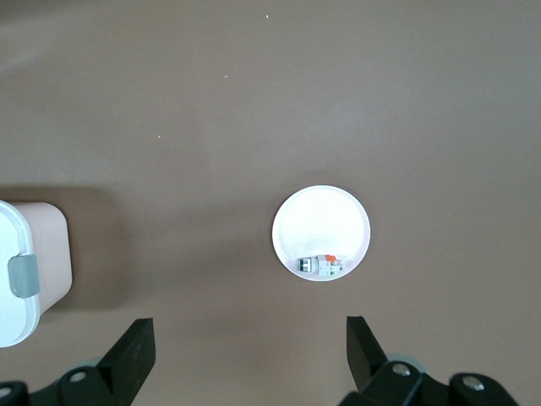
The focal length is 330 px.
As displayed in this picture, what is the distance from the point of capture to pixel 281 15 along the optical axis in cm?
58.9

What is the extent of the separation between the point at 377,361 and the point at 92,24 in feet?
2.357

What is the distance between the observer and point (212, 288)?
0.658 meters

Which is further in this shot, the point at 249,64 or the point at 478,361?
the point at 478,361

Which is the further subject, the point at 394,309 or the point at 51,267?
the point at 394,309

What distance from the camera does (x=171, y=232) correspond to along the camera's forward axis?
2.114ft

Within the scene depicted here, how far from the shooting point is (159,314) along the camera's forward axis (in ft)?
2.188

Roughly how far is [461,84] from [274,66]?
348 millimetres

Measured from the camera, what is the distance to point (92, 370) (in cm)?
10.8

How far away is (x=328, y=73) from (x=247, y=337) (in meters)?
0.544

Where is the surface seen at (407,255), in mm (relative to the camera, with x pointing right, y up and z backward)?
(267, -100, -644)

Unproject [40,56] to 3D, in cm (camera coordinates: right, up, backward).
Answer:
(-43.1, 27.6, -60.4)

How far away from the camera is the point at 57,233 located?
23.37 inches

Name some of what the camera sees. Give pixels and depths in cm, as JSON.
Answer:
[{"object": "box", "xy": [24, 271], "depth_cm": 49.1}]

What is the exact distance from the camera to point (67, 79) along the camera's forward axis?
609 millimetres

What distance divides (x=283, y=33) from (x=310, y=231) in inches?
14.57

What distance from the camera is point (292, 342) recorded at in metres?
0.671

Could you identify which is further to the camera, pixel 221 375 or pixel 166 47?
pixel 221 375
